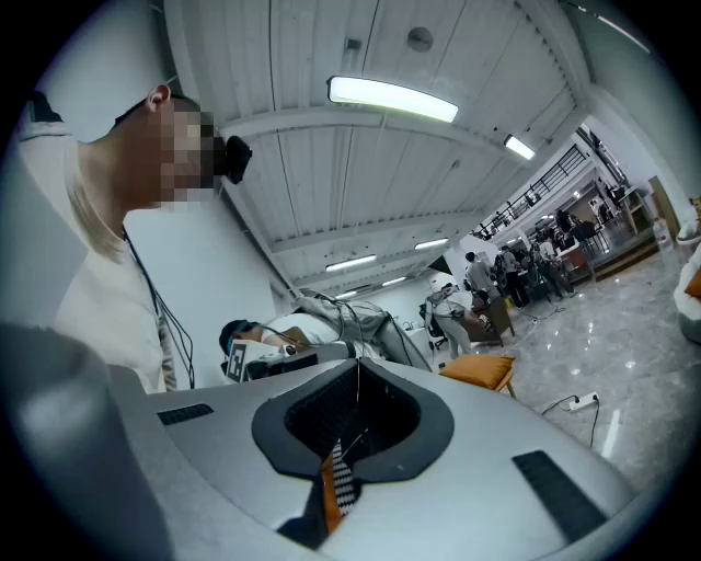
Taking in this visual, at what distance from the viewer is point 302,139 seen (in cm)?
121.8

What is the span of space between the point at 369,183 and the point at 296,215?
1075 mm

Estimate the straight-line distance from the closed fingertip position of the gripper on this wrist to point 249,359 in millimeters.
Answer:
157

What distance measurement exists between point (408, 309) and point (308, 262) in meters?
2.443

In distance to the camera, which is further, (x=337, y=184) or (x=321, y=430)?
(x=337, y=184)

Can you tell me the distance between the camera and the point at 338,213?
7.783 ft

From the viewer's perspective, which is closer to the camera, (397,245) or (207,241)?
(207,241)

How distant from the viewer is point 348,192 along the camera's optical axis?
2.048 m

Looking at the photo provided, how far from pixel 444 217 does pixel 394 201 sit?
4.539 feet

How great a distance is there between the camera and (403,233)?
3.326 metres

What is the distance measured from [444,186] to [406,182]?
2.573ft

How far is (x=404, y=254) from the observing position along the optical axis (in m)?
3.864

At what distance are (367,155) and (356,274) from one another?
2.562 m

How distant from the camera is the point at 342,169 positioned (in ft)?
5.531

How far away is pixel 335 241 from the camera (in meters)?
2.723

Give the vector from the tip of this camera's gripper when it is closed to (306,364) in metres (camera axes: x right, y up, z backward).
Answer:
(-0.048, -0.038, -0.051)

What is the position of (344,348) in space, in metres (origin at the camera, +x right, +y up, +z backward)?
(-0.015, -0.075, -0.165)

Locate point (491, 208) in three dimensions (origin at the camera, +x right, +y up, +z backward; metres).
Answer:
(2.970, 1.547, -2.980)

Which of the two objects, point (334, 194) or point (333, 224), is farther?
point (333, 224)

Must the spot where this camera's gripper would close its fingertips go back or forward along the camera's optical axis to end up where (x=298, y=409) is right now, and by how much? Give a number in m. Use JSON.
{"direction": "back", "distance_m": 0.052}

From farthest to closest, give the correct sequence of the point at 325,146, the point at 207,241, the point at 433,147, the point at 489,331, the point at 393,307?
the point at 393,307
the point at 489,331
the point at 433,147
the point at 325,146
the point at 207,241

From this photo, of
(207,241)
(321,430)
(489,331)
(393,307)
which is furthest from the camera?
(393,307)

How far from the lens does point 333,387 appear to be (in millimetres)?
77

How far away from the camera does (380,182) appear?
80.15 inches

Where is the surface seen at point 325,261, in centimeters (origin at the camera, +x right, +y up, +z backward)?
(-69.9, 34.5, -346.0)

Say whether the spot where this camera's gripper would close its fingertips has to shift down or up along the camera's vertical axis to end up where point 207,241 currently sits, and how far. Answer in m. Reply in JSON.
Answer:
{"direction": "up", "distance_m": 0.371}

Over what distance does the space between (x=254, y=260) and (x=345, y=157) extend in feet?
6.022
